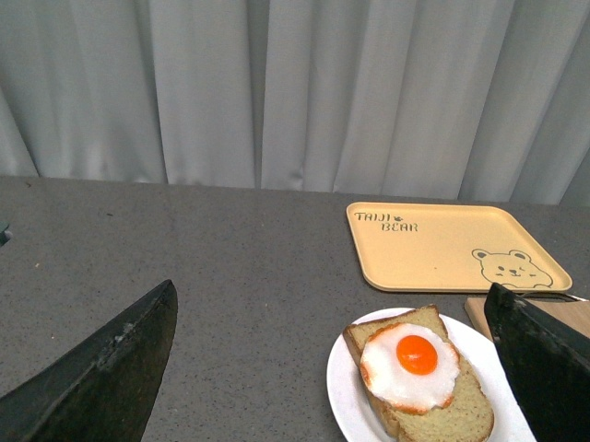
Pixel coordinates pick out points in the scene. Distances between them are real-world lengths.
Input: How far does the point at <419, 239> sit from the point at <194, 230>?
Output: About 14.8 inches
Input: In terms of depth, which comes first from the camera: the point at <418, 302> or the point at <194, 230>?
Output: The point at <418, 302>
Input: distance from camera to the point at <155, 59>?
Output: About 23.6 inches
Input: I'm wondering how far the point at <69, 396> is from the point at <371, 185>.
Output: About 27.6 inches
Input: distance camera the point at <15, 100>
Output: About 25.8 inches
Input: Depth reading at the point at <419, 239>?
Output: About 24.4 inches
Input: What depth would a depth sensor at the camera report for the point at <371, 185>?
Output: About 28.6 inches
